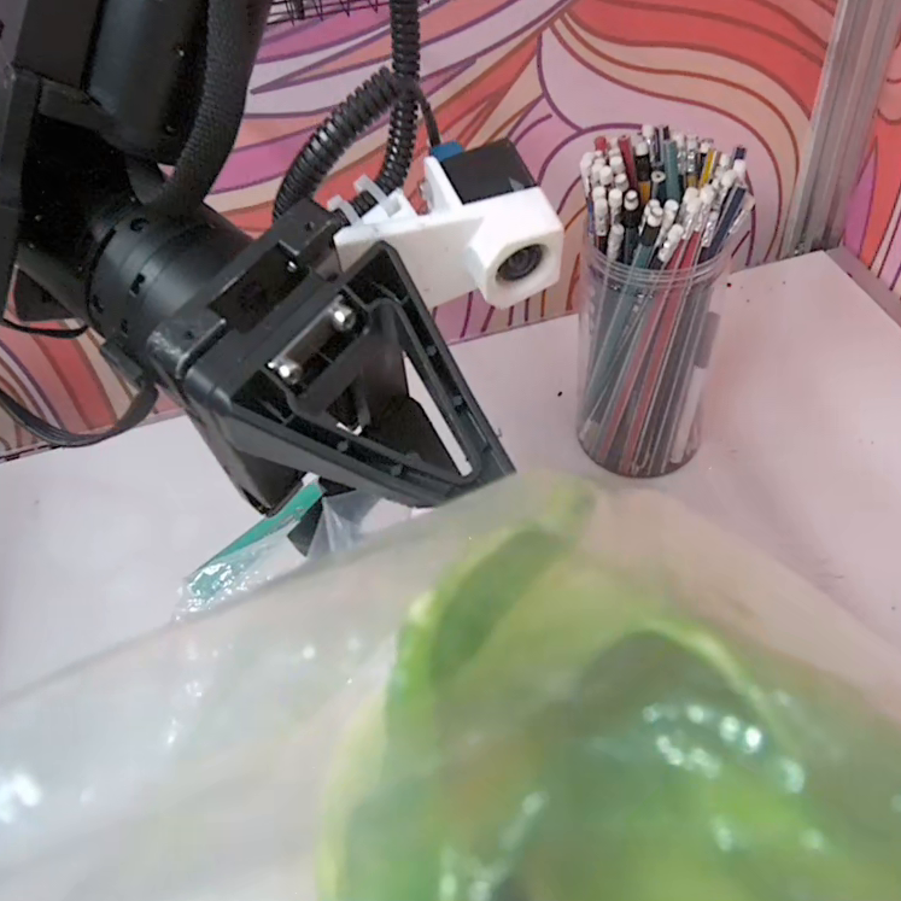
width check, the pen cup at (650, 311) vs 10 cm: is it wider no
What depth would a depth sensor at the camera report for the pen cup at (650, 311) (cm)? 45.0 cm
